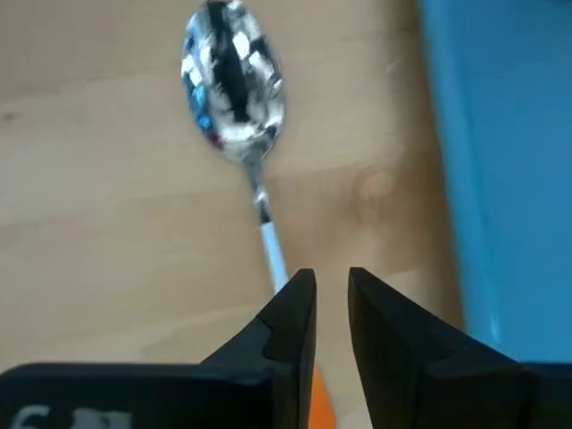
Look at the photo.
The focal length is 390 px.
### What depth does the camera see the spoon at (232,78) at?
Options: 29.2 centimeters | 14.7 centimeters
14.7 centimeters

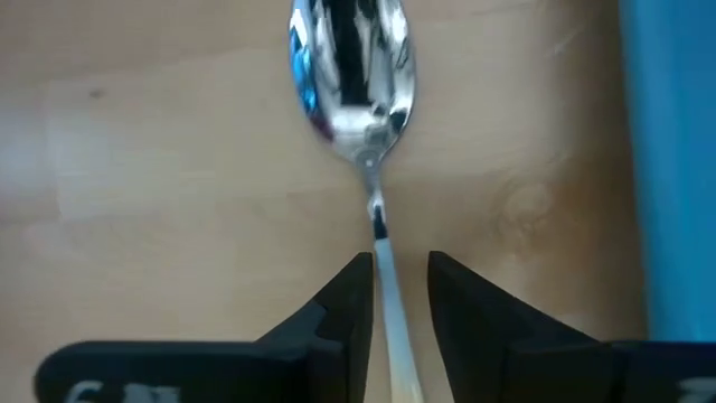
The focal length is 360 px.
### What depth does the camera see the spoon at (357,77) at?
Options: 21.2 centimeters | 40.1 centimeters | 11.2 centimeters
11.2 centimeters

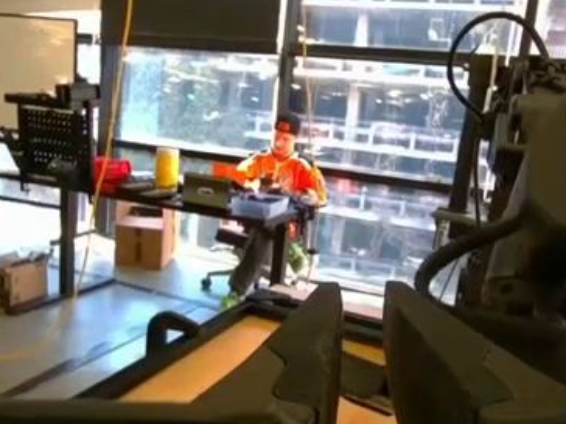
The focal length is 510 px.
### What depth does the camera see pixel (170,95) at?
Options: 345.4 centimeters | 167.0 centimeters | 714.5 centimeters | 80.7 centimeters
345.4 centimeters

